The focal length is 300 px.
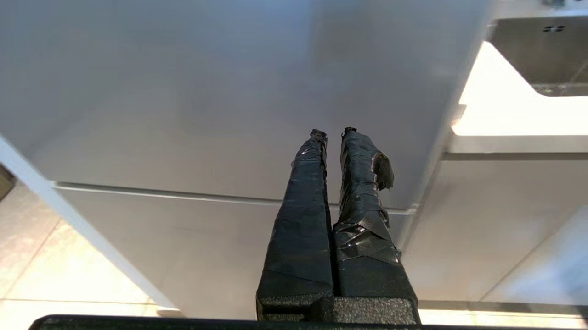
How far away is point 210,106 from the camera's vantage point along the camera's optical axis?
330 mm

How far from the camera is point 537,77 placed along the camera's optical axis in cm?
87.7

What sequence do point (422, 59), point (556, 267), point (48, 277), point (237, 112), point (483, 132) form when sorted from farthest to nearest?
point (48, 277)
point (556, 267)
point (483, 132)
point (237, 112)
point (422, 59)

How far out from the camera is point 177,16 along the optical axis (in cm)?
26.3

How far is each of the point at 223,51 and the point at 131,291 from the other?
1132 mm

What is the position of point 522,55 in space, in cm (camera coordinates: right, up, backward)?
(64.7, 32.9, -83.6)

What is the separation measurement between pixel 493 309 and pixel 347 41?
1.144m

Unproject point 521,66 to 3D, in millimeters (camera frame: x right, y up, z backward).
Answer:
(661, 306, -856)

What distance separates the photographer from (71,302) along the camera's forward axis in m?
1.104

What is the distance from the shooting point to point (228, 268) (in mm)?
641

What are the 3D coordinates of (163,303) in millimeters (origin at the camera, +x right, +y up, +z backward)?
(-380, -387, -870)

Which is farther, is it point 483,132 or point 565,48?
point 565,48

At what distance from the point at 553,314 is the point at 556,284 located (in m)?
0.259

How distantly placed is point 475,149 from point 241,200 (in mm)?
377

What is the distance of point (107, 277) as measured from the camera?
1157 millimetres

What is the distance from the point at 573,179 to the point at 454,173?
0.705ft

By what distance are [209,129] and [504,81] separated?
0.542 m

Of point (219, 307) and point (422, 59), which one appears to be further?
point (219, 307)

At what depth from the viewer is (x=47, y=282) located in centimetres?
117.3

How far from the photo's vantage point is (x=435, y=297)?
95.1 centimetres

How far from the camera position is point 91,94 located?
0.337 meters

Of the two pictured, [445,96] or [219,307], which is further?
[219,307]

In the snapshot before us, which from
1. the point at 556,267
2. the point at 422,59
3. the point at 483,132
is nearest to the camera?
the point at 422,59
